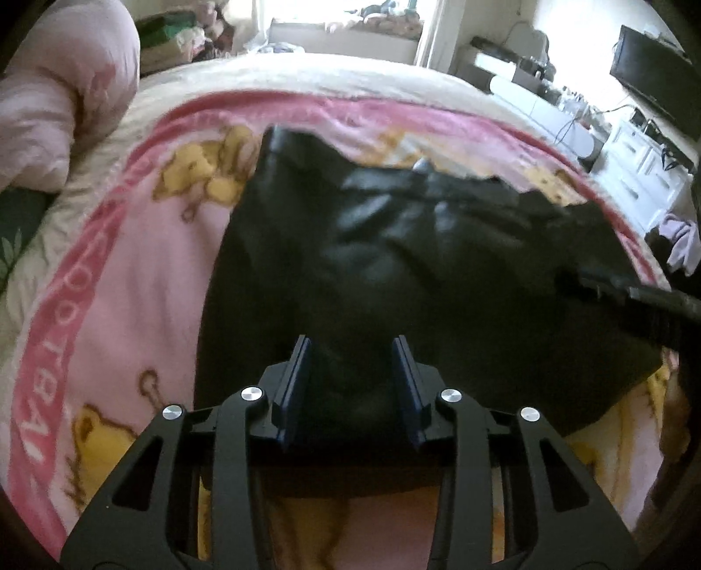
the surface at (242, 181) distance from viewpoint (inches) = 10.7
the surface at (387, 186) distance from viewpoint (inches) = 8.0
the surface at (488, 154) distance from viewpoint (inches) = 16.0
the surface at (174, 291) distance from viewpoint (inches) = 7.0
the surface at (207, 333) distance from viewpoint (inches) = 4.7
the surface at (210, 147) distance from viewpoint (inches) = 12.4
